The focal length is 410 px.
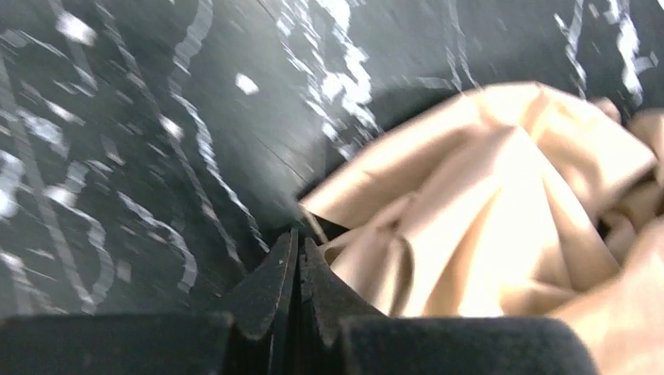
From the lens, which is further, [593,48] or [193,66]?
[593,48]

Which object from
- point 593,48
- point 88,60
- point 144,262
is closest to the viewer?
point 88,60

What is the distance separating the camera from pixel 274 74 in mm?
128

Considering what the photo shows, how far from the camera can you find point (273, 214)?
0.144 meters

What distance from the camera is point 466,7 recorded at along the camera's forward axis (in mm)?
141

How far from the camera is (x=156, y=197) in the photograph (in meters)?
0.128

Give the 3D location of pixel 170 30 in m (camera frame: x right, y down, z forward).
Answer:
(-0.046, -0.045, 0.114)

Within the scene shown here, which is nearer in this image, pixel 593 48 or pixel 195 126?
pixel 195 126

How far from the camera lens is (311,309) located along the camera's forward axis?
8.1 centimetres

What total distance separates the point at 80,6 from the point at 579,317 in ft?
0.529

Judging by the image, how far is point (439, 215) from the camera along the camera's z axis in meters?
0.118

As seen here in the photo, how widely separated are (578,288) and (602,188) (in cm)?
3.3

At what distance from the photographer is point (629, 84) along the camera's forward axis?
0.176 metres

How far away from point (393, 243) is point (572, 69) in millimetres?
106

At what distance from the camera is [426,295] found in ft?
0.384

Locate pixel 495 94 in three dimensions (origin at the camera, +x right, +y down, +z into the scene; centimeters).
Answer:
(5.3, -3.0, 13.8)

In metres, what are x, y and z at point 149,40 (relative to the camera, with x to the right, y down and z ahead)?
(-0.052, -0.042, 0.113)

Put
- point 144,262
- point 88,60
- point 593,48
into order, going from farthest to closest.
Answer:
point 593,48 → point 144,262 → point 88,60

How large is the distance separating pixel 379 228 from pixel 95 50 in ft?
0.328

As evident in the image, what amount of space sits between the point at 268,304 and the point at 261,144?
0.065m

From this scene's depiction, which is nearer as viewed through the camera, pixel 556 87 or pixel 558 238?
pixel 558 238

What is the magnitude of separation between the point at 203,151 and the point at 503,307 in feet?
0.348

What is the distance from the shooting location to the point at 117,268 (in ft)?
0.431
